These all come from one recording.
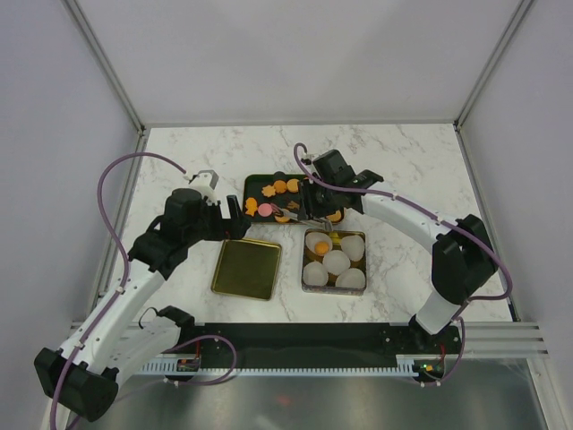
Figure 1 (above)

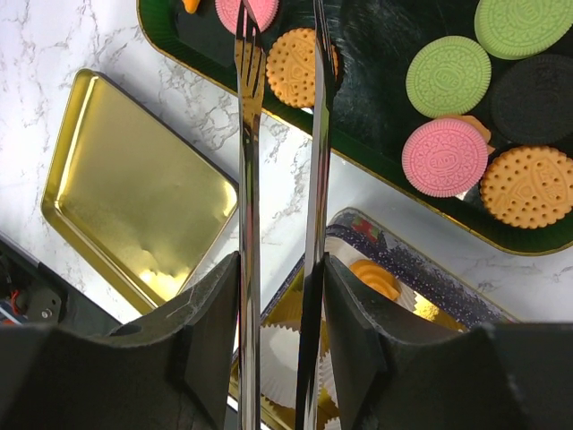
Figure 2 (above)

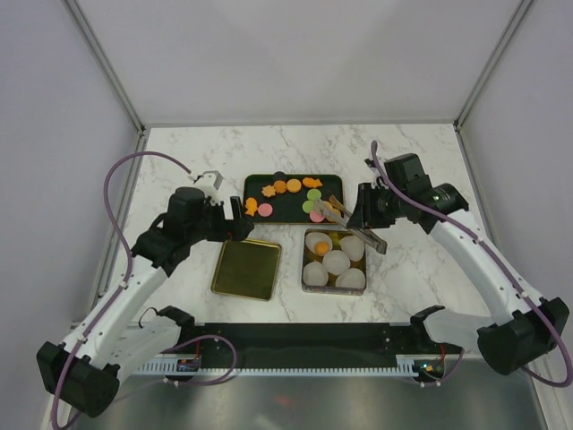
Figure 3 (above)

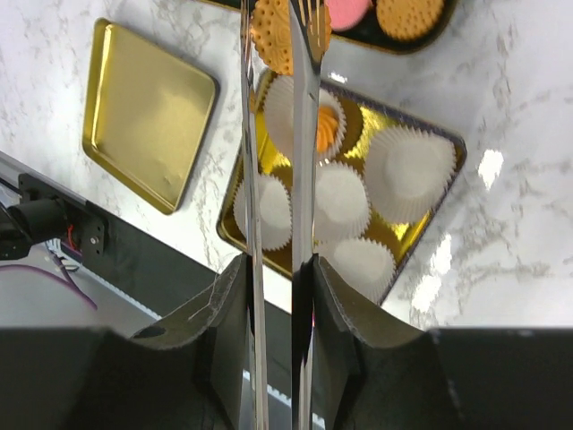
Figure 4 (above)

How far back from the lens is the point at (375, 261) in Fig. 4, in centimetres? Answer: That's 30.7 cm.
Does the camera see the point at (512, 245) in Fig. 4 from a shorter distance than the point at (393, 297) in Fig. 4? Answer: Yep.
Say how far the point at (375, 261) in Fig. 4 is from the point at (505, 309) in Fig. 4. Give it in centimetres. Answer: Straight line: 11.9 cm.
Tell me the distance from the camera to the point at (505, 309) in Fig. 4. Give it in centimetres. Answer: It's about 30.0 cm away.
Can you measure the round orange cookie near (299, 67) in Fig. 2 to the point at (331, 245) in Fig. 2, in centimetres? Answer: I'd say 11.9 cm.
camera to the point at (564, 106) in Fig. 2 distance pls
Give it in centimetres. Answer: That's 17.9 cm.
